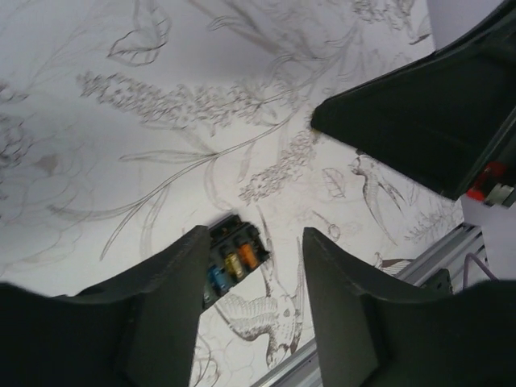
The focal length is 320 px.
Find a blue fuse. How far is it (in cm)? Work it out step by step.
Pixel: (218, 278)
Edge pixels: (210, 267), (226, 292)
Size in pixels = sqrt((226 - 210)**2 + (292 - 267)**2) = 30 px
Physical size ~ 2.2 cm
Depth = focal length * physical size / size in pixels = 320 * 2.2 / 30 = 23.5 cm
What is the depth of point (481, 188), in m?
0.139
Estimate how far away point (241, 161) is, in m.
0.297
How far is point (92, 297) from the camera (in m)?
0.065
